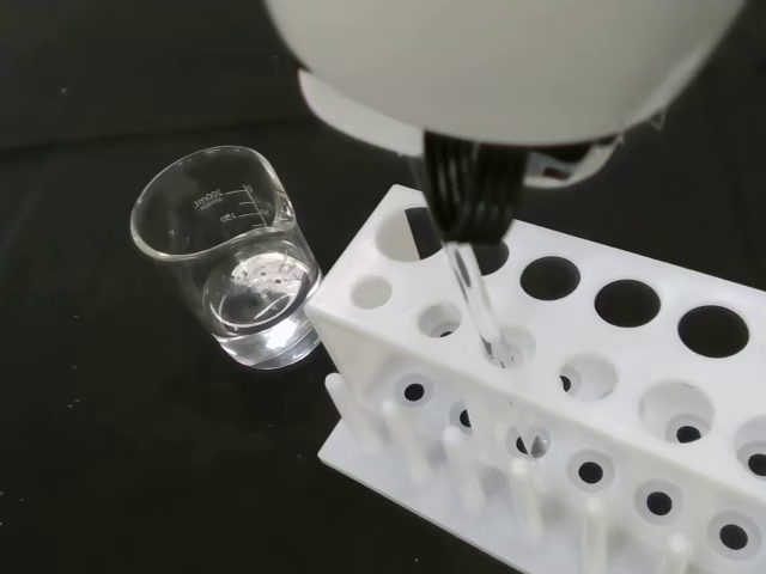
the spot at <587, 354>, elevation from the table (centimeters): 8.8
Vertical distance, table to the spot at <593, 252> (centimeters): 8.9
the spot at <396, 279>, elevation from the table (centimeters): 8.8
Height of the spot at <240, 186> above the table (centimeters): 7.4
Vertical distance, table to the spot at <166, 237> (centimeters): 7.7
